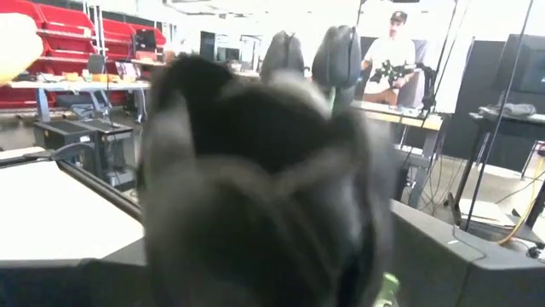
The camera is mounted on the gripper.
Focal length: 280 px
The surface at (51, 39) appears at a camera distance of 326.4cm.
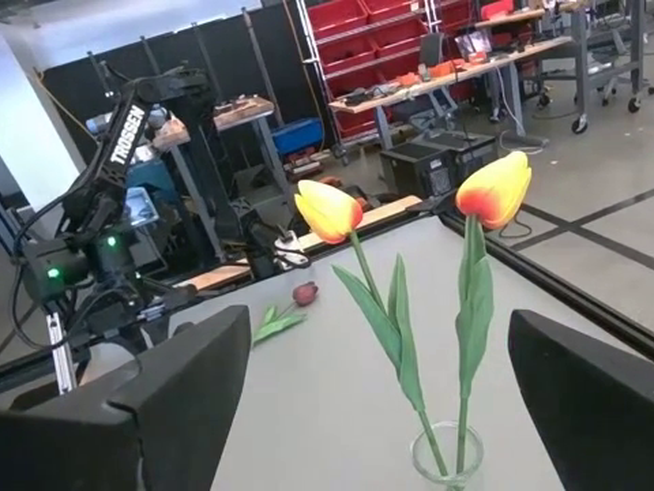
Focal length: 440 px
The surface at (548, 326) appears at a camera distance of 9.1cm.
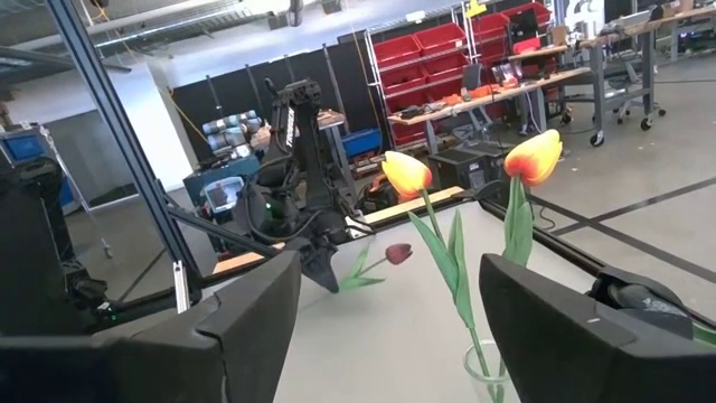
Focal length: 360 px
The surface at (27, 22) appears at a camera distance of 360.2cm.
